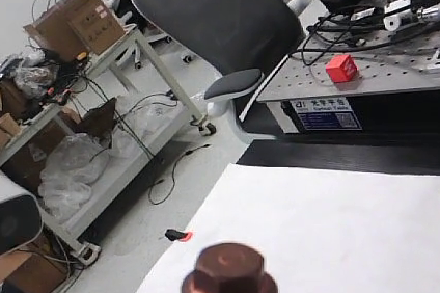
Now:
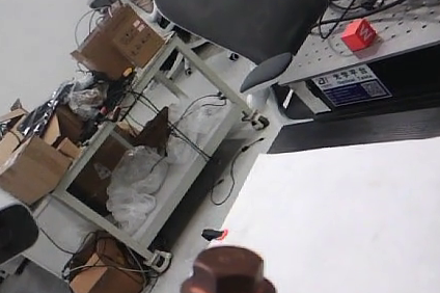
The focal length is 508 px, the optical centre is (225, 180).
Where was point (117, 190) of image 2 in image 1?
[52, 175]
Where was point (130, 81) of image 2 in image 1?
[83, 66]
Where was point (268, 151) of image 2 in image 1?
[236, 161]
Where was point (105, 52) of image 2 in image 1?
[61, 32]
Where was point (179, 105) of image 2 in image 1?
[127, 98]
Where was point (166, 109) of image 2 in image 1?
[114, 100]
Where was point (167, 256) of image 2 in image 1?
[96, 249]
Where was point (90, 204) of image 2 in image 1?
[22, 185]
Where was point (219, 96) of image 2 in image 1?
[169, 95]
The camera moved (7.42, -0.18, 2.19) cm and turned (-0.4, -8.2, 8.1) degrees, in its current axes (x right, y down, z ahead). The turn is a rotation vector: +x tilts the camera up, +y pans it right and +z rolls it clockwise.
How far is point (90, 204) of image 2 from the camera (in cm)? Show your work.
Match in image 1: (22, 185)
Lens distortion: small
Corrected for the turn = (22, 185) rotated by (0.4, 8.2, -8.1) degrees = (104, 204)
Disparity in x = 104 - 90 = 14 px
Pixels from centre = 104 - 225 = -121 px
Depth = (focal length * move right - pixels from centre * move ahead) / disparity = (508 * 7.42 - (-121) * 2.19) / 14 = (3769.36 - (-264.99)) / 14 = 4034.35 / 14 = 288.2 cm
